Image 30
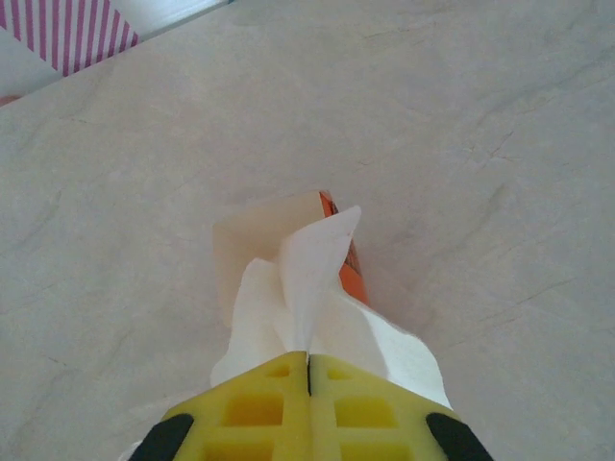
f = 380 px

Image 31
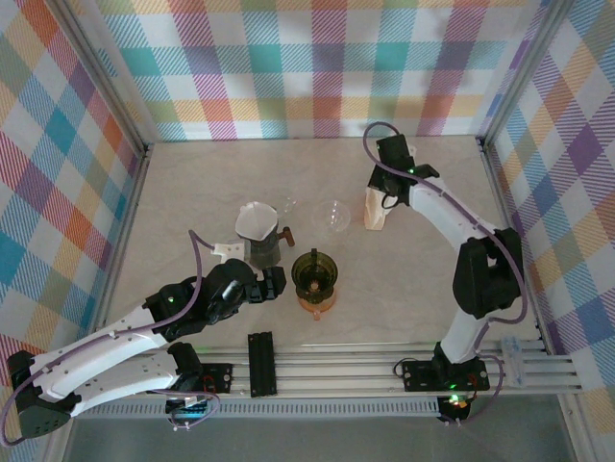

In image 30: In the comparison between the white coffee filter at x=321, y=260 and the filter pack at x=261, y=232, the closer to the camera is the white coffee filter.
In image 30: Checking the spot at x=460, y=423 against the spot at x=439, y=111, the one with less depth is the spot at x=460, y=423.
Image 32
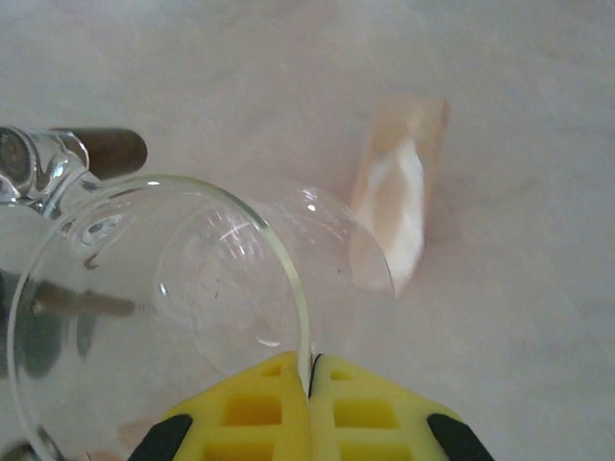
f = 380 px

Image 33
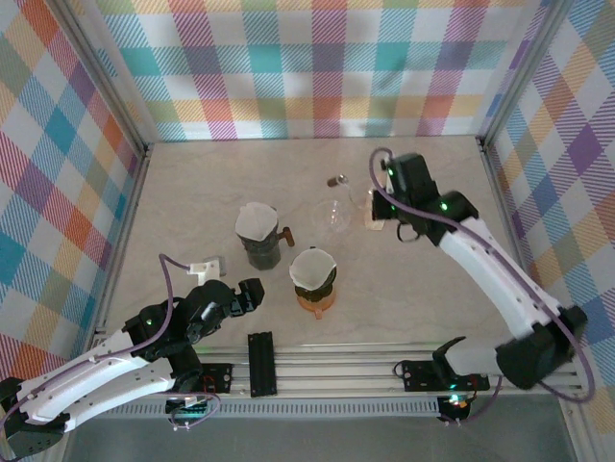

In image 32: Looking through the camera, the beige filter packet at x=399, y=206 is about 28 centimeters away.
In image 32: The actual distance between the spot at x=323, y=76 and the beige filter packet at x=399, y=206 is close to 23 centimeters.
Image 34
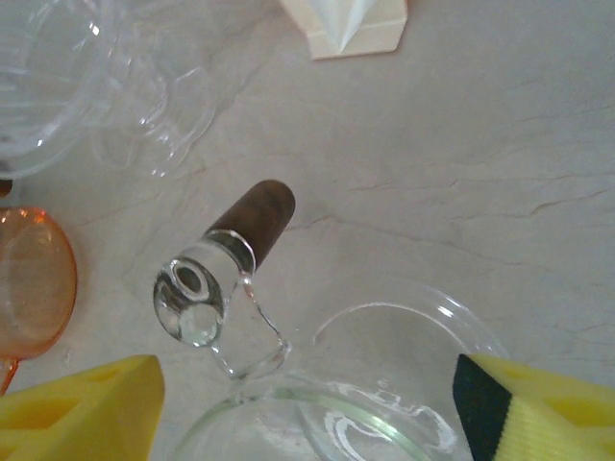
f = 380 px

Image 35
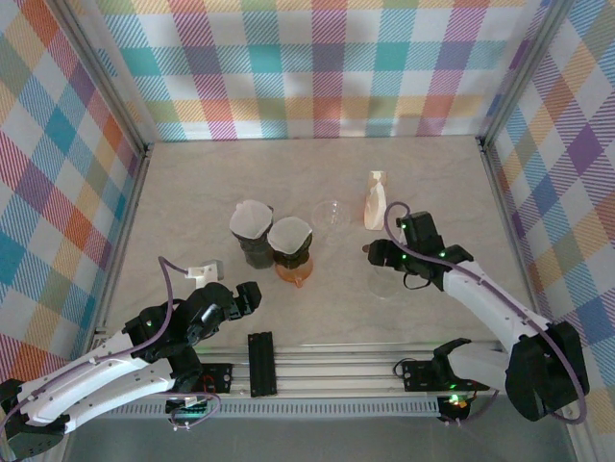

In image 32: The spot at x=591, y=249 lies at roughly 34 centimeters from the camera.
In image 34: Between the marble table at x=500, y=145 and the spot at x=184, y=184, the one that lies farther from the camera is the spot at x=184, y=184.
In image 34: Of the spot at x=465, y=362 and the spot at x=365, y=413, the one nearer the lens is the spot at x=465, y=362.
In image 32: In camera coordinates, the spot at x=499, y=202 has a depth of 36 centimeters.
